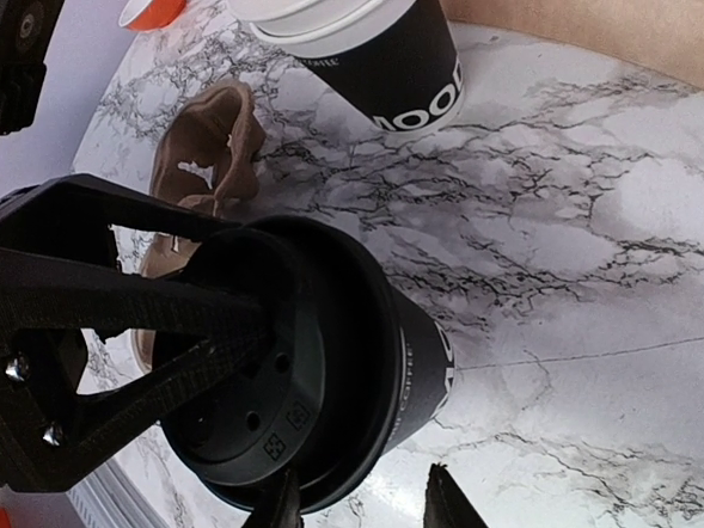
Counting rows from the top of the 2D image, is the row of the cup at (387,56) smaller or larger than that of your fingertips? smaller
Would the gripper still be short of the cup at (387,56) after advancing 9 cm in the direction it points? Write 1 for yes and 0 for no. 1
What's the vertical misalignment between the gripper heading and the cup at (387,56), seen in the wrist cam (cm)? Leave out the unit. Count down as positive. -10.4
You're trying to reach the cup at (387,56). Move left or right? right
